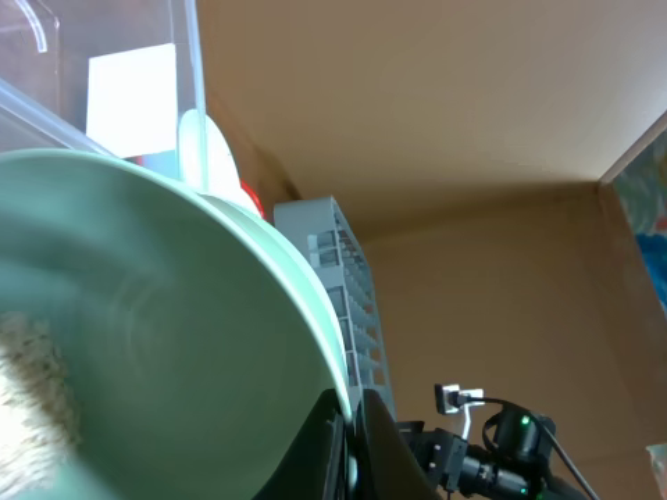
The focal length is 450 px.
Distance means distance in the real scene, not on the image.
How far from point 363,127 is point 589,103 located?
0.397 meters

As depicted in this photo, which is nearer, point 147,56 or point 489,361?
point 147,56

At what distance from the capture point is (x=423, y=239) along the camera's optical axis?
1.182 metres

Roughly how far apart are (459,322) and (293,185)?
21.91 inches

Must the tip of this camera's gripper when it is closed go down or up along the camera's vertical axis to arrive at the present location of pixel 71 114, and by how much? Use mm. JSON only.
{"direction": "up", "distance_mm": 122}

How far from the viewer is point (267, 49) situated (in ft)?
1.779

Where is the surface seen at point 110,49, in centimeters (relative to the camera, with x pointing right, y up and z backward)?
(-14.9, 13.4, -30.6)

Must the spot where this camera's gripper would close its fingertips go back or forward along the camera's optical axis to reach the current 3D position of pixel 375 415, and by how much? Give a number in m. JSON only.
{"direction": "back", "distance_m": 0.017}

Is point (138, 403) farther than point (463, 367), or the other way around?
point (463, 367)

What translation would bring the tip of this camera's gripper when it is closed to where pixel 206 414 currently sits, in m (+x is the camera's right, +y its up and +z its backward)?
(-0.040, -0.014, -0.038)

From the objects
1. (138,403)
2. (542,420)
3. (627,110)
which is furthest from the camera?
(627,110)

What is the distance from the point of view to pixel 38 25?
301 millimetres

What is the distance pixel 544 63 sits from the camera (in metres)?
0.638

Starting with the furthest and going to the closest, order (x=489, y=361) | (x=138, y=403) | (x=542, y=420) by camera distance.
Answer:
(x=489, y=361) → (x=542, y=420) → (x=138, y=403)

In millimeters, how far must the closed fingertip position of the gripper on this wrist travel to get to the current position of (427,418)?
1085

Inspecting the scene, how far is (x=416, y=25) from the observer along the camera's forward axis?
21.24 inches

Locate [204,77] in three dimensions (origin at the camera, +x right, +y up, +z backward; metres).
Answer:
(-0.161, 0.218, -0.575)

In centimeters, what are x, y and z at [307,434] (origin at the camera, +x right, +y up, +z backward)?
(-0.4, -3.0, -7.2)

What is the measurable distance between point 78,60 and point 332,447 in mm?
334

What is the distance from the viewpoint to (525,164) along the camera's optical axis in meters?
0.920

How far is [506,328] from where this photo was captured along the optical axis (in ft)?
3.575

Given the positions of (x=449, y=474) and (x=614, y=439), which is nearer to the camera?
(x=449, y=474)

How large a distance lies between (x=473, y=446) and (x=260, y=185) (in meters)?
0.487

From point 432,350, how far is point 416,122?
61.3 centimetres

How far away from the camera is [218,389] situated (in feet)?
0.422

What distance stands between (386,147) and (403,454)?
760 millimetres

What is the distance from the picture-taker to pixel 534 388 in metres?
1.043
